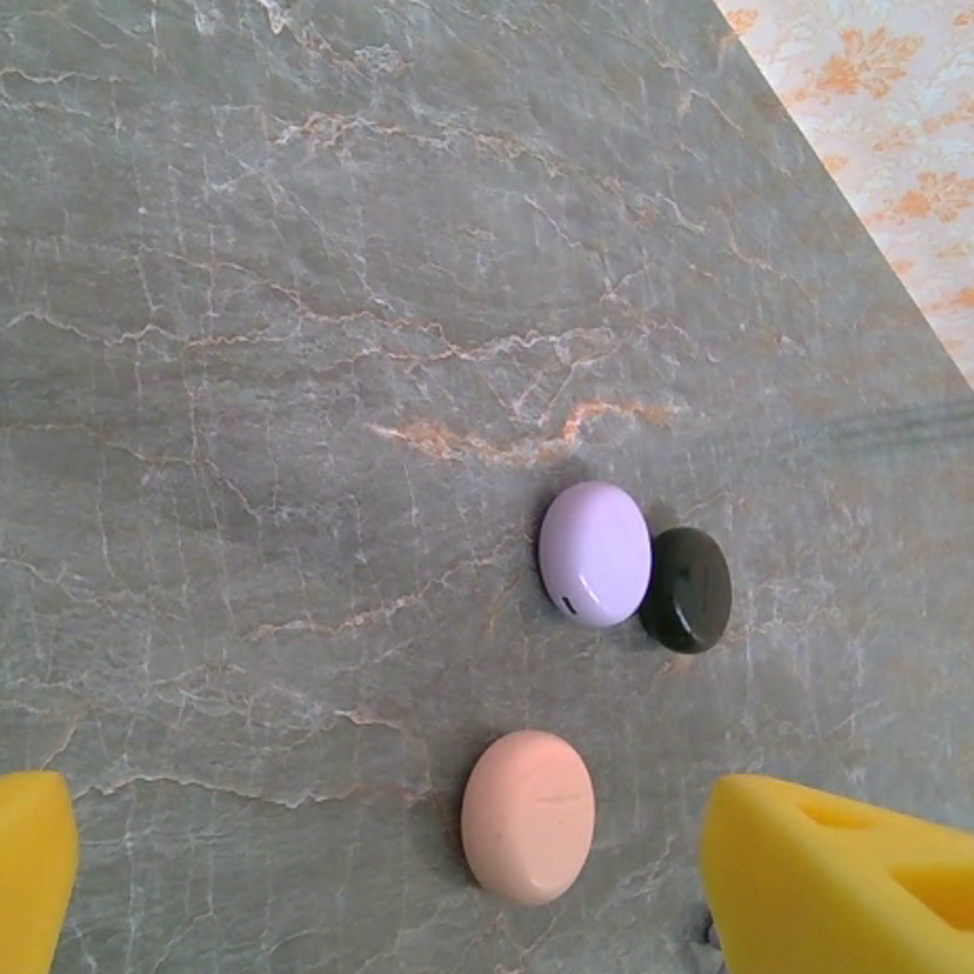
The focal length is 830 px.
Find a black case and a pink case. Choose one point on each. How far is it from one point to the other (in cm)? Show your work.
Black case: at (686, 592), depth: about 30.9 cm
Pink case: at (529, 817), depth: about 23.3 cm
Difference across the image: about 9.2 cm
Depth difference = 30.9 - 23.3 = 7.6 cm
Total distance = sqrt(difference across the image^2 + depth difference^2) = sqrt(9.2^2 + 7.6^2) = 11.9 cm
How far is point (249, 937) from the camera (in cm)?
19.2
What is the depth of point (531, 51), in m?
0.308
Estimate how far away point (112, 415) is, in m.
0.181
